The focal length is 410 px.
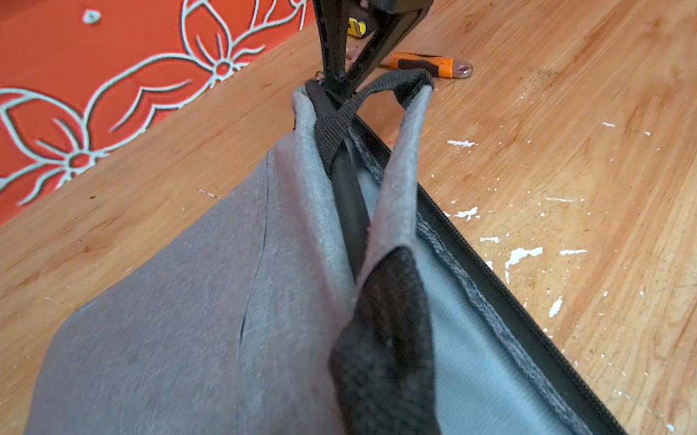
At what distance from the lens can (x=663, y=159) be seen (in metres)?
0.313

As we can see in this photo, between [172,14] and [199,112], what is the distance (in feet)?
0.446

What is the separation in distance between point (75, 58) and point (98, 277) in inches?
11.52

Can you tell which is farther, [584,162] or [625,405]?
[584,162]

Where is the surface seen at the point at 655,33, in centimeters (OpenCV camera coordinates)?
(35.4, -20.0, 42.6)

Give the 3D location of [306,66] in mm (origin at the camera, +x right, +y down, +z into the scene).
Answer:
(-58, -209, 611)

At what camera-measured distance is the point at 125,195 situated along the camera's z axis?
0.517 meters

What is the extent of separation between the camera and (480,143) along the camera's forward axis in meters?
0.394

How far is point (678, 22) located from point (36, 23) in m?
0.752

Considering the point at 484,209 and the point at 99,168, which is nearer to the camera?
the point at 484,209

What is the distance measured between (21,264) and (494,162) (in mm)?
500

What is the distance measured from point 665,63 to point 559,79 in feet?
0.352

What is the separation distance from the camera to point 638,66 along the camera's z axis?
0.398 m

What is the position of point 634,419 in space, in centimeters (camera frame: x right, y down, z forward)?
(15.9, 10.5, 21.1)

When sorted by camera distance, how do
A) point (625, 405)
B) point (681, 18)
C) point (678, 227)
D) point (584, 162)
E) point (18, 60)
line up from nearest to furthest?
point (625, 405) < point (678, 227) < point (584, 162) < point (681, 18) < point (18, 60)

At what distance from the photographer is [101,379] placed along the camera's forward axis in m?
0.261

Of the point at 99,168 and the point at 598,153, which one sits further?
the point at 99,168

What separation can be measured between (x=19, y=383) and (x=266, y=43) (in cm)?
54.6

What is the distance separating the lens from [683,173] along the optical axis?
29.7cm

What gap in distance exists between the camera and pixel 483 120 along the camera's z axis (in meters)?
0.414

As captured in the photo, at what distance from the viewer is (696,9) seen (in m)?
0.433

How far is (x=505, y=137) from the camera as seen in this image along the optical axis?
388 millimetres

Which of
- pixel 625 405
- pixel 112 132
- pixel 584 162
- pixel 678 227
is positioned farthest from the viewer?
pixel 112 132
